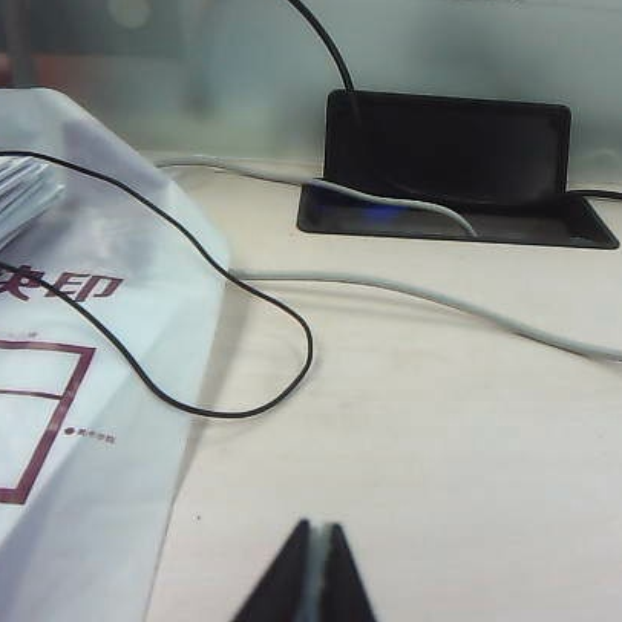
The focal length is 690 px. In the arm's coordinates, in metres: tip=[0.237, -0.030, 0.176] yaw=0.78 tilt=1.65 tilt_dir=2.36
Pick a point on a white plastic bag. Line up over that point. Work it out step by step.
White plastic bag: pixel (23, 348)
Spot straight below the gripper: below the image
Error right in the image ≈ -0.167 m
Error up in the image ≈ 0.221 m
Image right, in the arm's axes = (cos(yaw), sin(yaw)) = (cos(0.78), sin(0.78)) = (0.711, 0.703)
Image up, in the arm's axes = (-sin(yaw), cos(yaw)) = (-0.703, 0.711)
Move = error right · image right + error up · image up = -0.167 · (0.711, 0.703) + 0.221 · (-0.703, 0.711) = (-0.274, 0.040) m
New position = tip + move = (0.237, -0.030) + (-0.274, 0.040) = (-0.037, 0.010) m
Distance to move = √((-0.274)² + 0.040²) = 0.277 m
Lined up before moving (within 0.02 m)? 0.277 ≥ 0.02, so no
